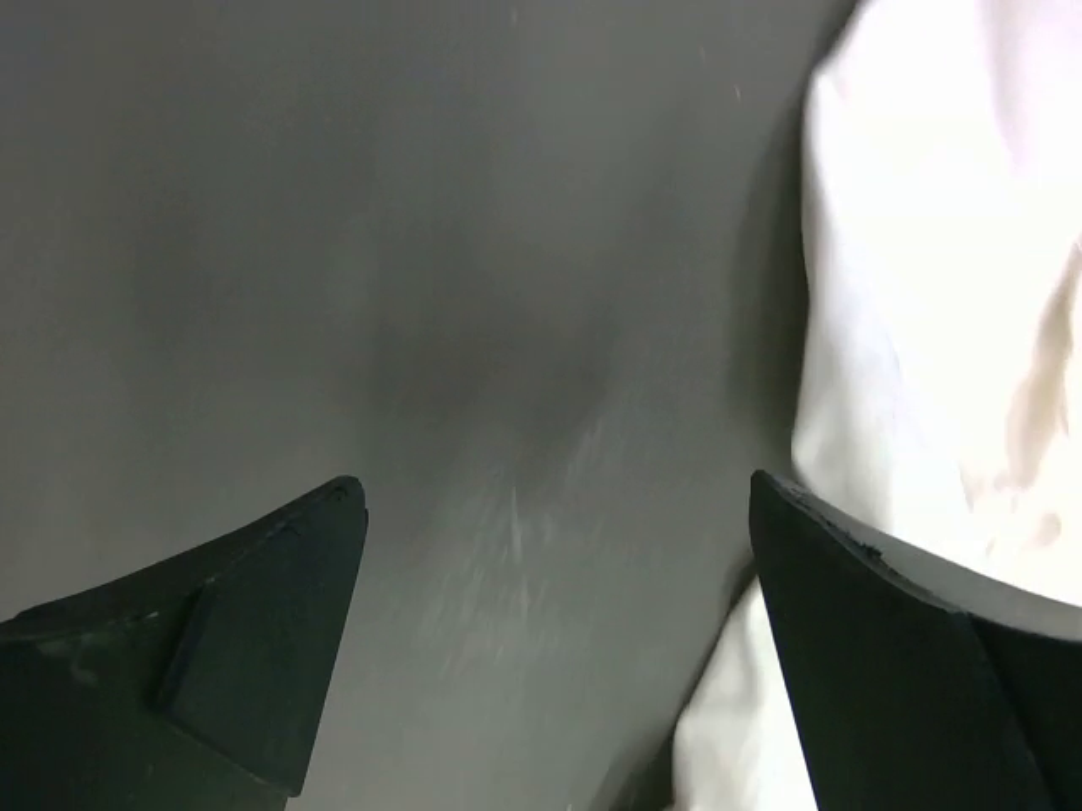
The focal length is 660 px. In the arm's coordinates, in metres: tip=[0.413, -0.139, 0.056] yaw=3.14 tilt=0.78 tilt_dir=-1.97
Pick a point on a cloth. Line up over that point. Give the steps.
Cloth: at (940, 409)
Going straight down, the gripper lands at: (507, 454)
Offset right in the picture: about 0.138 m
Offset up in the picture: about 0.007 m
Picture right, in the arm's axes = (cos(yaw), sin(yaw)) = (cos(3.14), sin(3.14)) = (-1.000, 0.002)
Picture up, in the arm's axes = (-sin(yaw), cos(yaw)) = (-0.002, -1.000)
Move = offset right * picture right + offset up * picture up = 0.138 * (-1.000, 0.002) + 0.007 * (-0.002, -1.000) = (-0.138, -0.007) m
Target = tip + move = (0.413, -0.139) + (-0.138, -0.007) = (0.275, -0.146) m
Length of the move = sqrt((-0.138)^2 + (-0.007)^2) = 0.138 m
Lined up before moving (within 0.02 m)? 0.138 >= 0.02, so no
